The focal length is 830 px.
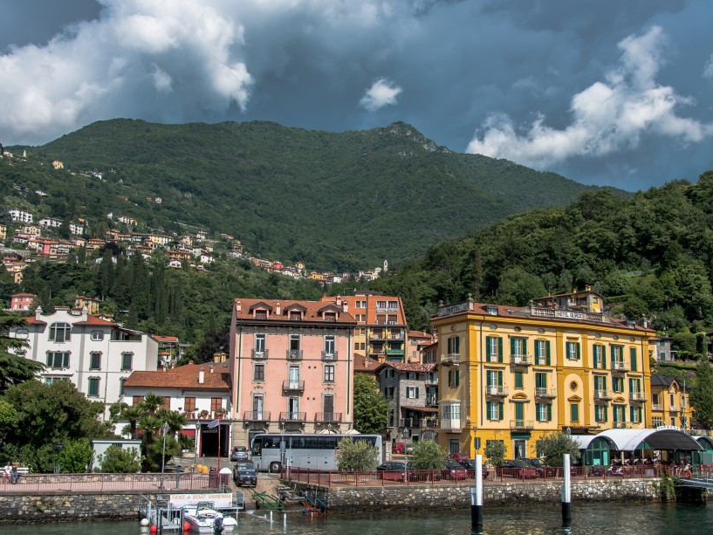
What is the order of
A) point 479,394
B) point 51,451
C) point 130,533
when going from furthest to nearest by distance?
point 479,394 → point 51,451 → point 130,533

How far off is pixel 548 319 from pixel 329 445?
21.9 m

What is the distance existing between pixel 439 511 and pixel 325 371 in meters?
23.0

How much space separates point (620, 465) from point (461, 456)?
35.6 ft

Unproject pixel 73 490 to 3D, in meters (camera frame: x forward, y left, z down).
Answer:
(39.68, 13.47, 10.62)

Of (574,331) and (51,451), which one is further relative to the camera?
(574,331)

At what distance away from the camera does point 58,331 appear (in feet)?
227

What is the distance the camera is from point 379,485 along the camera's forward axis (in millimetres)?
44323

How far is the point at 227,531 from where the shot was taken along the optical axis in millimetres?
37017

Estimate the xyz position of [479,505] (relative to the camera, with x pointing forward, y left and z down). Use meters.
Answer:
(38.22, -5.70, 11.03)

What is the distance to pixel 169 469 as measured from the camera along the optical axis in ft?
159

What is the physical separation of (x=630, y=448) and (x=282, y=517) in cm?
2388

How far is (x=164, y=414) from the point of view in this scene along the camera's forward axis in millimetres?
50571

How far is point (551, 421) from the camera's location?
62912 millimetres

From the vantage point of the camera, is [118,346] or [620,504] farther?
[118,346]

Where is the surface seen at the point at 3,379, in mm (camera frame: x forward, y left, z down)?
(50591, 21434, 6807)

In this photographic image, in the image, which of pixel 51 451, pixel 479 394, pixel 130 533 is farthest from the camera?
pixel 479 394

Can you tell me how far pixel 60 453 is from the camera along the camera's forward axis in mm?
44611

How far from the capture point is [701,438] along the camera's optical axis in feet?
188

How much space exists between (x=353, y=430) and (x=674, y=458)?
2428 centimetres

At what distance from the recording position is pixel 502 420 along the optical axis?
61.2 metres

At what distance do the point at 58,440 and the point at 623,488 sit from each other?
109ft

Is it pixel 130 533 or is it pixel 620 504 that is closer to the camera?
pixel 130 533
